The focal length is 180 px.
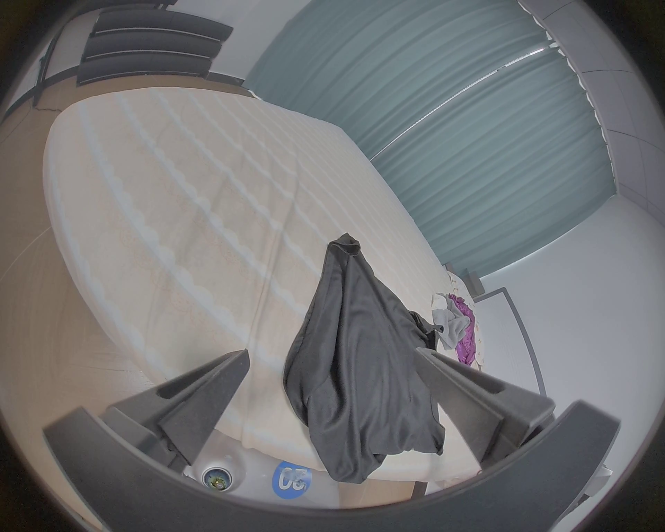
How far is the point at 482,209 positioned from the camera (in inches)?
51.00

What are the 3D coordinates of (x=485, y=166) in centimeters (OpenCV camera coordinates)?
(129.8, -84.4, 109.7)

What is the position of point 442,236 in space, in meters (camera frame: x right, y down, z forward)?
(1.085, -0.296, 1.589)

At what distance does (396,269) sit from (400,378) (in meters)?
0.323

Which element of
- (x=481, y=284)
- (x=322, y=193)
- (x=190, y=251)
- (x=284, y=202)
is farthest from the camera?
(x=481, y=284)

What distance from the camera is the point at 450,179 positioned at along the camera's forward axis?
1289mm

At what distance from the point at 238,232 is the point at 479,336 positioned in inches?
57.82

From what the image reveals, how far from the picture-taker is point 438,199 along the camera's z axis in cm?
142.0

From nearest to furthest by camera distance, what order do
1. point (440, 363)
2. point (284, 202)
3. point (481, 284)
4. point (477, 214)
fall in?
1. point (440, 363)
2. point (284, 202)
3. point (477, 214)
4. point (481, 284)

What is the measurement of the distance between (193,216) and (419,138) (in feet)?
5.508

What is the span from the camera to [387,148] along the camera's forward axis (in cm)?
133.5

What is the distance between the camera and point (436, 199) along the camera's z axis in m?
1.425

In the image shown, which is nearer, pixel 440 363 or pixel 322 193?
pixel 440 363

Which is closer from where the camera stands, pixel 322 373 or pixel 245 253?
pixel 322 373

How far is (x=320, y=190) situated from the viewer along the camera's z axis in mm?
419

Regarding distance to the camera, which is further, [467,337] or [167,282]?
[467,337]

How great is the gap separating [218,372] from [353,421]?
0.218m

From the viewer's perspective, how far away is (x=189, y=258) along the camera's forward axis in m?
0.158

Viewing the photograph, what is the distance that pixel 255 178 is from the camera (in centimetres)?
27.7

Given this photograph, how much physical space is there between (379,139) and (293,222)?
58.93 inches

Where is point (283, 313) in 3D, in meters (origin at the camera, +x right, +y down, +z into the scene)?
(-0.060, 0.059, 0.214)

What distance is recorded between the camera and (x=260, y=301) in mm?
199

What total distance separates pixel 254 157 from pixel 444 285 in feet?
4.160
